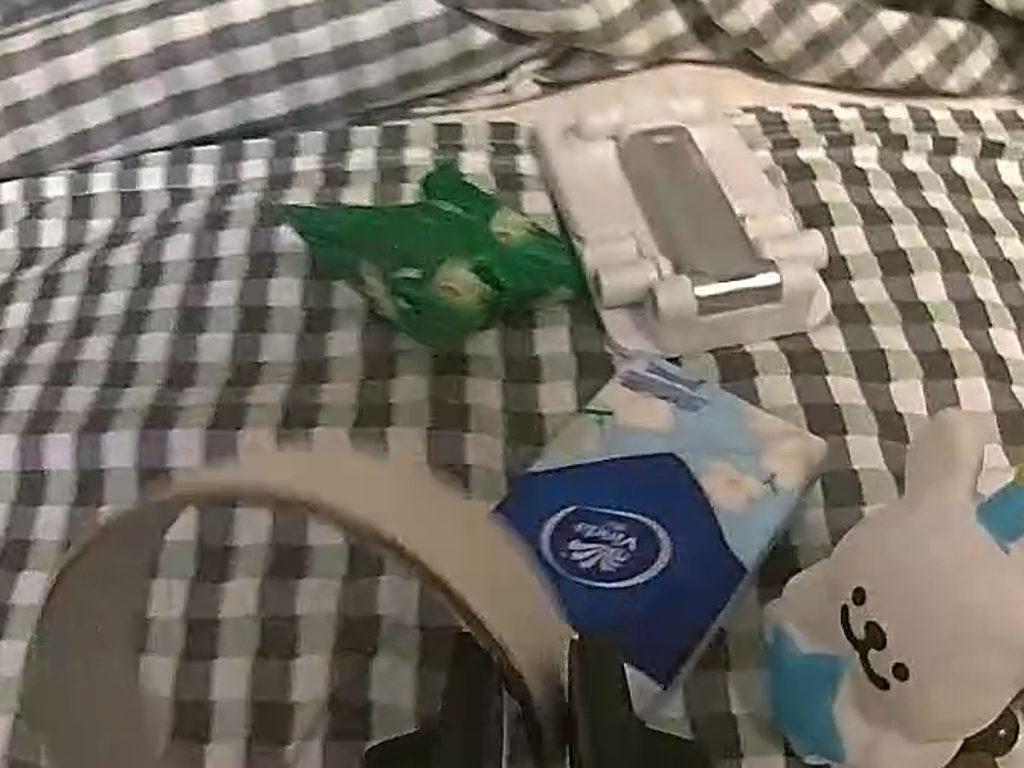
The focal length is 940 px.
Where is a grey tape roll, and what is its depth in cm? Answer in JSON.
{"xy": [81, 697], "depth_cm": 14.5}
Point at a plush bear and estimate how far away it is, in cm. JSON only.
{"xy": [920, 628], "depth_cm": 14.3}
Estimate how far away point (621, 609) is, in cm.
17.7
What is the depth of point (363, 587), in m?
0.204
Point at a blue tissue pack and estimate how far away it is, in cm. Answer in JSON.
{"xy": [656, 504], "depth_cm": 19.1}
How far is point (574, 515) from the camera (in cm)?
19.1
